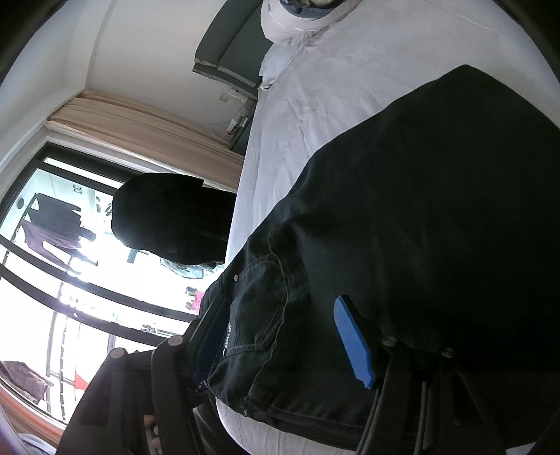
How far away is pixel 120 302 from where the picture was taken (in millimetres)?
1033

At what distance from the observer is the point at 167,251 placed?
102.3cm

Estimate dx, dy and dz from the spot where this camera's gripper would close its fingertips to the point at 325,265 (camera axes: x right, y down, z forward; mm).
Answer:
(32, -17, 23)

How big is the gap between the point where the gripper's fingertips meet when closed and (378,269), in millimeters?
61

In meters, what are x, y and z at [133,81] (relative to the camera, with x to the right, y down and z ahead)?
(-1.329, -1.435, 1.247)

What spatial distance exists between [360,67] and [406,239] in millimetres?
333

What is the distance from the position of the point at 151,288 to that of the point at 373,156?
2.68m

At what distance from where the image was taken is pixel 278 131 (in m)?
0.51

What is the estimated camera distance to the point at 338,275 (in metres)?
0.14

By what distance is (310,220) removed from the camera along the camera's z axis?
17.8cm

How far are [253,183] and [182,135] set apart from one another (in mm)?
1446

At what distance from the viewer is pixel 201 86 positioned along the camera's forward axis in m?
1.47

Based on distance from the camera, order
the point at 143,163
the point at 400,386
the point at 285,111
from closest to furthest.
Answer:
the point at 400,386
the point at 285,111
the point at 143,163

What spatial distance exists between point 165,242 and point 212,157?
92.1 cm

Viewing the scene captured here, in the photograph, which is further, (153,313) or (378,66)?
(153,313)

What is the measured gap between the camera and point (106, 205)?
168.7 centimetres

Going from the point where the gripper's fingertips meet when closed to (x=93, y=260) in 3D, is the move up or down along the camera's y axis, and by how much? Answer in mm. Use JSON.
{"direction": "down", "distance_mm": 186}

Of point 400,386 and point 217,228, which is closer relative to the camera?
point 400,386

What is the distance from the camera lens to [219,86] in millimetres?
1489

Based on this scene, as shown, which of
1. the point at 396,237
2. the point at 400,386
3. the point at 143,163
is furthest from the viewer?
the point at 143,163

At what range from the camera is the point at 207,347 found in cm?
7.4

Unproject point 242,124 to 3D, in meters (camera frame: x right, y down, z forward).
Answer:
(-0.292, -0.923, 1.570)

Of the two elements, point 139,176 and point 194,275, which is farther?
point 194,275

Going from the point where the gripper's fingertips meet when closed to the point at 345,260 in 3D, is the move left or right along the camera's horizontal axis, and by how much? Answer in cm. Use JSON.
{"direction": "right", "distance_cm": 4.3}

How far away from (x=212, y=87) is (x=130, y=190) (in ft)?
3.88

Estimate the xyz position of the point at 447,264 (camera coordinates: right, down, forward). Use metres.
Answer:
(0.081, 0.013, 0.081)

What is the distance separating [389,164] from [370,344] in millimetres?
117
